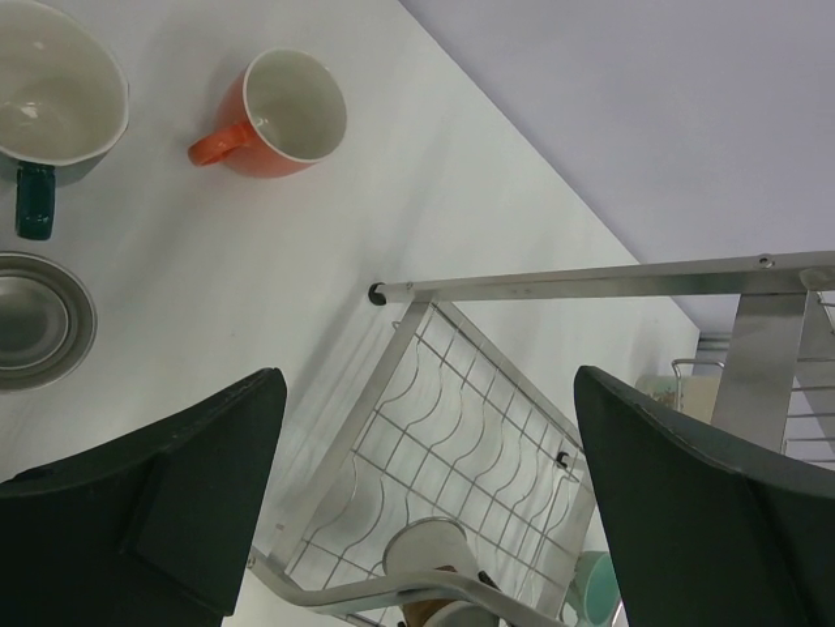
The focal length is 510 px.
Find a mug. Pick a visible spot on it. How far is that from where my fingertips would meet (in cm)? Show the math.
Where the fingertips would meet: at (427, 380), depth ≈ 14.9 cm
Mug: at (282, 116), depth ≈ 43.0 cm
Ahead = object depth - fingertip depth = 43.0 - 14.9 = 28.1 cm
Right of the fingertips ≈ -12.1 cm
Down from the fingertips ≈ -18.6 cm
Total distance = √(ahead² + right² + down²) = √(28.1² + (-12.1)² + (-18.6)²) = 35.8 cm
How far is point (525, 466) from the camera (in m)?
0.60
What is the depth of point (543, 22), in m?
0.52
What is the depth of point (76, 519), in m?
0.06
